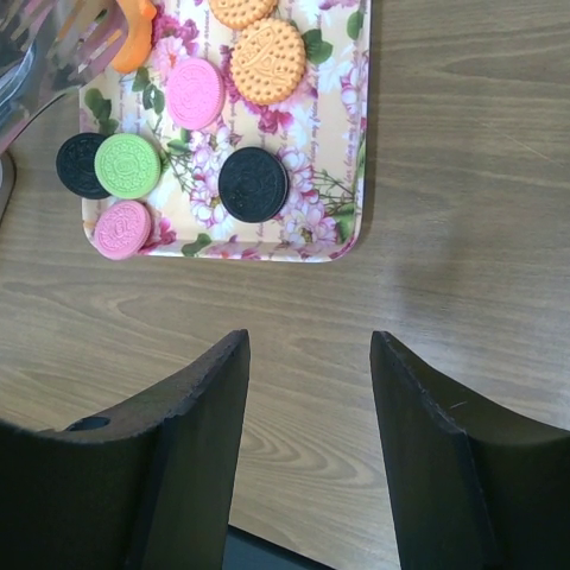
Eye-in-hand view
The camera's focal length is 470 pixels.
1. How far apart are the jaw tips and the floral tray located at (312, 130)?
17.2 cm
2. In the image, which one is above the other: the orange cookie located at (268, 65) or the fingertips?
The orange cookie located at (268, 65)
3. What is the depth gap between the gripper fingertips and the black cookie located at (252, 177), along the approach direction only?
15.1 cm
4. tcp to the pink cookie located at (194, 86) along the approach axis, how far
21.1 cm
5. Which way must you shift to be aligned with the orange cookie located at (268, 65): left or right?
Left
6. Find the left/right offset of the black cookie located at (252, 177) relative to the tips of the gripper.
3.4 cm left
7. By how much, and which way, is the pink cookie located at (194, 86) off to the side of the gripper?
7.4 cm left
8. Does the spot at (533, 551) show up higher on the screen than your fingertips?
No
